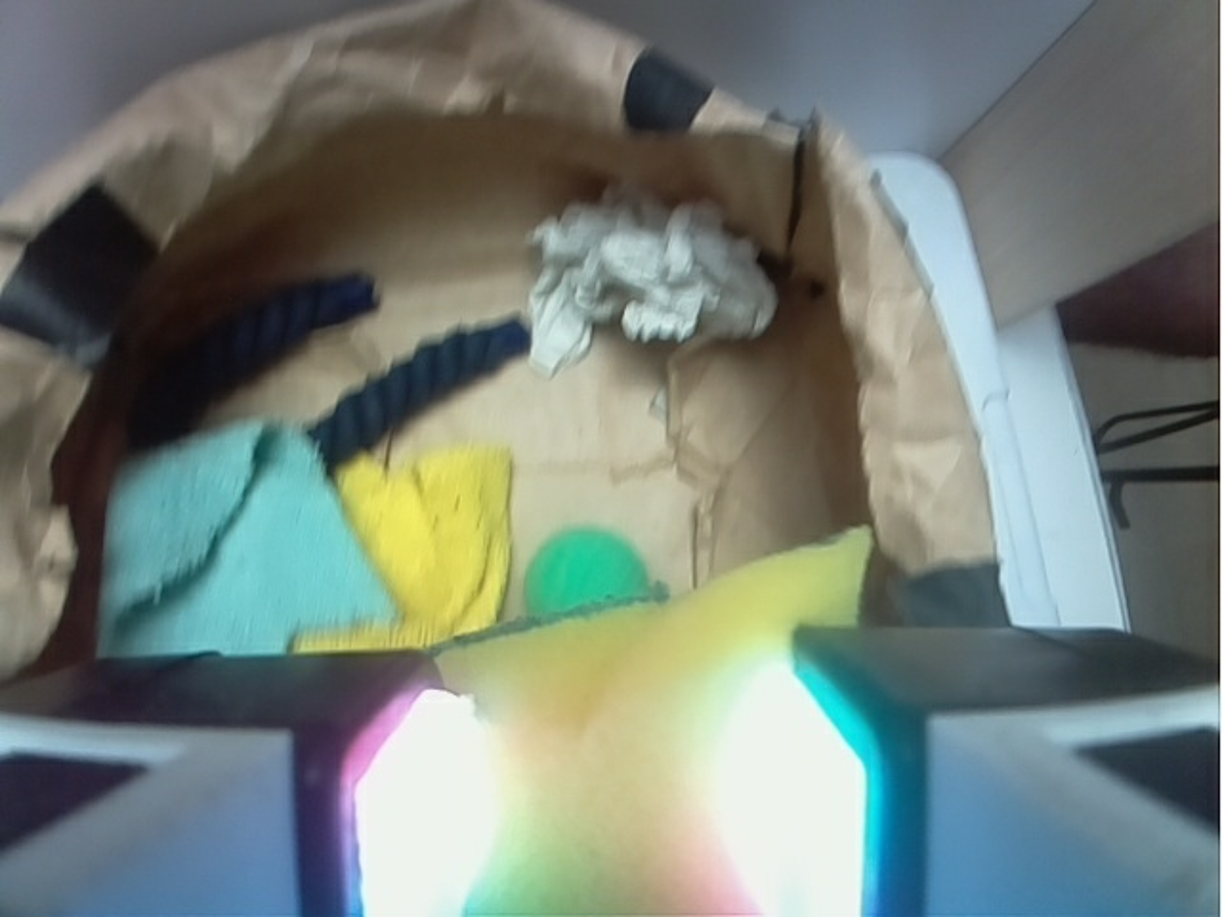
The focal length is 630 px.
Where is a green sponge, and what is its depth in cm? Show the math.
Pixel: (587, 568)
Edges: (525, 580), (639, 558)
Size in the image = sqrt((639 - 525)^2 + (580 - 558)^2) = 116 px
Physical size ≈ 3.7 cm
Depth = focal length * physical size / size in the image = 630 * 3.7 / 116 = 20.1 cm
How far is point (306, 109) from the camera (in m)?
0.160
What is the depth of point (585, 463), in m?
0.228
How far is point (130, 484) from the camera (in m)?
0.164
